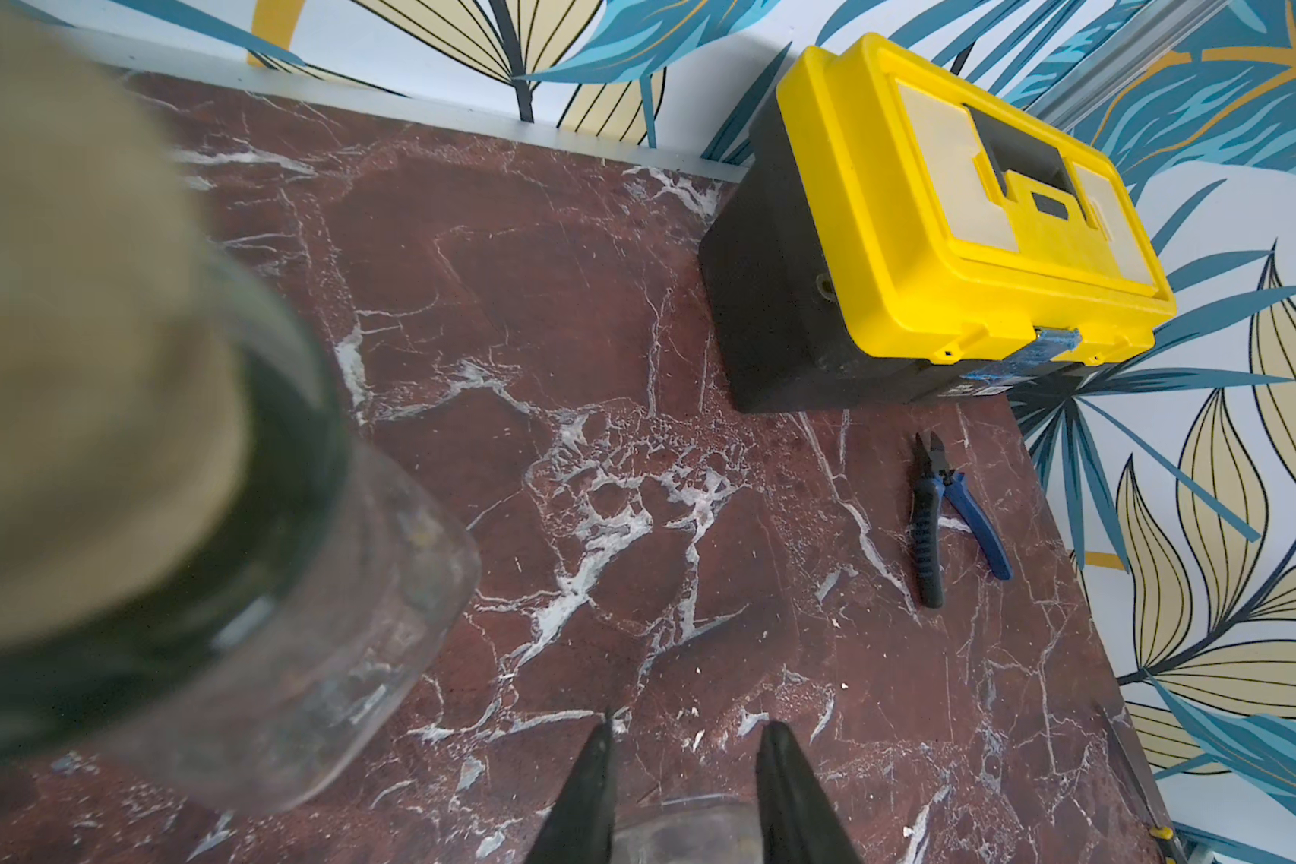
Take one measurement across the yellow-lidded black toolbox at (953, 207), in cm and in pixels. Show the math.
True size ~ 36.3 cm
Edge pixels: (702, 269), (1114, 168)
Size in pixels = sqrt((1114 - 702)**2 + (269 - 168)**2) = 424 px
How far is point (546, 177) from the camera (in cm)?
37.0
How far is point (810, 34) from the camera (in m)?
0.411
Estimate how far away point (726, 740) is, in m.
0.314
